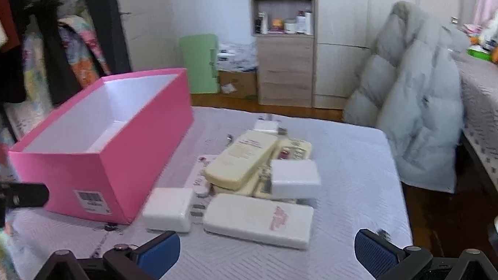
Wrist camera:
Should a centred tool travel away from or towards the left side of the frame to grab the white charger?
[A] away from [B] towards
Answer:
B
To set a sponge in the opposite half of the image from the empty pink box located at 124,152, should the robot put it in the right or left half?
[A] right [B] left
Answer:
A
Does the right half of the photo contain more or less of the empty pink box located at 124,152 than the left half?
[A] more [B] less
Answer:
B
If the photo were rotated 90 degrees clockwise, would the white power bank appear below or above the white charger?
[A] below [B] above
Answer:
A
